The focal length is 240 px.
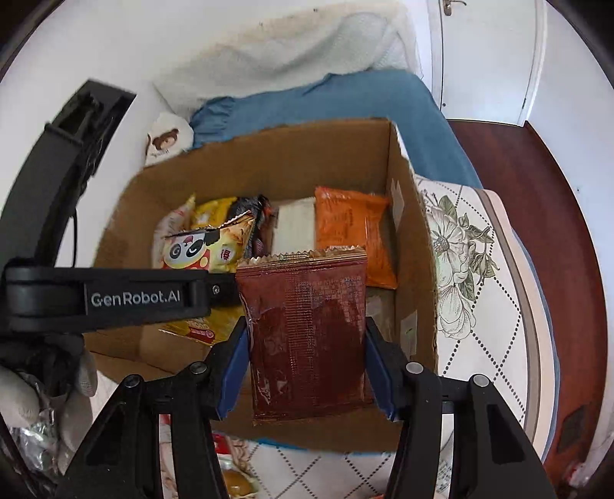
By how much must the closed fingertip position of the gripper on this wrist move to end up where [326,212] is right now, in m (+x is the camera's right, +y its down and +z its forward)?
(0.021, -0.085, 0.104)

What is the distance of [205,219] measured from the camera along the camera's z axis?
265 mm

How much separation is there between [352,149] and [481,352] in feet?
0.773

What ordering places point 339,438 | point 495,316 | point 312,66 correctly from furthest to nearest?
point 312,66 > point 495,316 > point 339,438

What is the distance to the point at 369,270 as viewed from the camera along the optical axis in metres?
0.204

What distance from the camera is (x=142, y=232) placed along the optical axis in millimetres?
279

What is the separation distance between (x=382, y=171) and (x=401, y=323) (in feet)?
0.521

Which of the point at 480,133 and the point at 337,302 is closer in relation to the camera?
the point at 337,302

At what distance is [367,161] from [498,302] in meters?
0.201

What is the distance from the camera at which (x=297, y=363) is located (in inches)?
3.87

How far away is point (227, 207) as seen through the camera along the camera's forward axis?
26.5 centimetres

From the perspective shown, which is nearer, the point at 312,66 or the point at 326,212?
the point at 326,212

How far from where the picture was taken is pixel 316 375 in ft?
0.322

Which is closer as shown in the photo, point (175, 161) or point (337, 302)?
point (337, 302)

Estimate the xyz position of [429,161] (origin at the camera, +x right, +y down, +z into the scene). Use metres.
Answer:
(0.396, -0.313, 0.632)

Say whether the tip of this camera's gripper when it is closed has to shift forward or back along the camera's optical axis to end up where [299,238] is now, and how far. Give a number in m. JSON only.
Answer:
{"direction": "forward", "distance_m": 0.103}

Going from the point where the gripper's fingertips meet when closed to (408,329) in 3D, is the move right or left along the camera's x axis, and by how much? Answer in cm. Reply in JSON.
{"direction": "right", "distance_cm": 7.2}

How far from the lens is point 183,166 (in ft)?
0.807

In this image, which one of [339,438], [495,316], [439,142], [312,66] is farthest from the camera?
[312,66]

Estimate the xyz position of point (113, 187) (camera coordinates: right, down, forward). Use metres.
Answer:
(-0.963, -0.365, 0.862)

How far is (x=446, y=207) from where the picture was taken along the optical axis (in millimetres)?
242

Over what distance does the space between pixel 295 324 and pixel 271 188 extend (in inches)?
8.23

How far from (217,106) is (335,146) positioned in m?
1.319

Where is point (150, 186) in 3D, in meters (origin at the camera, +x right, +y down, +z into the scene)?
(-0.221, -0.106, 0.277)

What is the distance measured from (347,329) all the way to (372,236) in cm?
12.6

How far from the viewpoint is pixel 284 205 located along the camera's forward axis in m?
0.262

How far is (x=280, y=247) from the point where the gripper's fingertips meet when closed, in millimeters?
118
